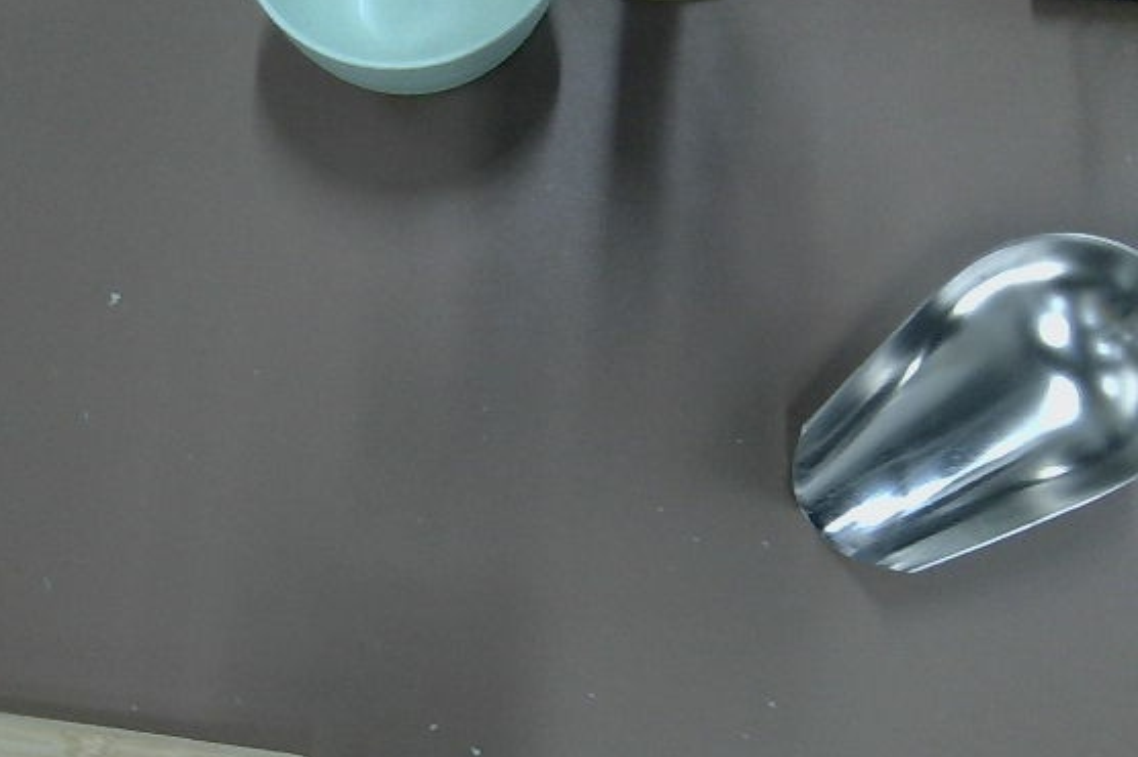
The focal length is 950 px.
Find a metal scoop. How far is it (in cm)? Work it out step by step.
Position in the image: (989, 418)
Edge pixels: (933, 296), (1029, 524)
Apparent span = √((1029 - 933)² + (524 - 296)²) = 247 px
True span ≈ 9.3 cm
Distance from the camera = focal length × true span / apparent span = 950 × 9.3 / 247 = 35.8 cm
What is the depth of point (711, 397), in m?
0.392
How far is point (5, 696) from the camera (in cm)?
39.6
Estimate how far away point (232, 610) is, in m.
0.394
